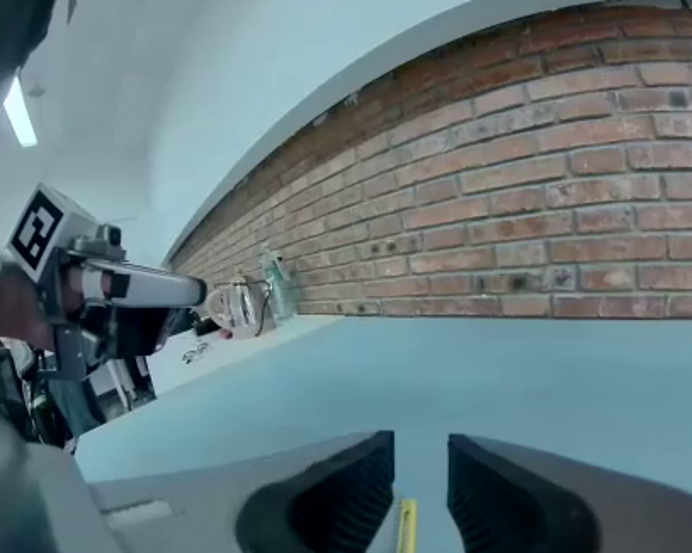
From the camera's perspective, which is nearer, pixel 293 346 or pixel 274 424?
pixel 274 424

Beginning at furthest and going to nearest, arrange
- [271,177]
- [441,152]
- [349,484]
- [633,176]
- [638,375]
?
[271,177], [441,152], [633,176], [638,375], [349,484]

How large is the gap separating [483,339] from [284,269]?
749mm

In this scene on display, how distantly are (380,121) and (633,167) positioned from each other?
0.59 meters

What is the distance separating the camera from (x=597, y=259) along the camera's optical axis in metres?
0.34

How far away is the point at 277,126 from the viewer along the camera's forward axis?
79.1 cm

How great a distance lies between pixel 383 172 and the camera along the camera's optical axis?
2.209ft

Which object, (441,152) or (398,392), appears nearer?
(398,392)

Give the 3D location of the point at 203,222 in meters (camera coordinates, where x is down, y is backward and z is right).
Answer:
(-0.391, -1.817, -1.008)

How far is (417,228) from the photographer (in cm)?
62.5

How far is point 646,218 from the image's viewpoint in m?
0.26

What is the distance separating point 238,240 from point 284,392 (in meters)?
1.16

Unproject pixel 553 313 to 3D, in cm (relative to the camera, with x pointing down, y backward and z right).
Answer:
(6.6, -40.9, 41.5)

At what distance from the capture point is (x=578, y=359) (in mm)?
247

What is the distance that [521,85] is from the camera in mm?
393

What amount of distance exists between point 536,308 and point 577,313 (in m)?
0.09

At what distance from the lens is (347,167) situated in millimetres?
763

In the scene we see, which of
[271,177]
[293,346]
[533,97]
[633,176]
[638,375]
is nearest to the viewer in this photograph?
[638,375]

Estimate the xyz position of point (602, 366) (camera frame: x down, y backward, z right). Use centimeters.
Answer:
(10.8, -21.1, 32.2)

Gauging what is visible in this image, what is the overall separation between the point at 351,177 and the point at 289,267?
467 millimetres

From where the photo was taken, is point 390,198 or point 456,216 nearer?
point 456,216

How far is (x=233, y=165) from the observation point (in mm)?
1025

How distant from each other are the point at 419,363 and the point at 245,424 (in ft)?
0.91
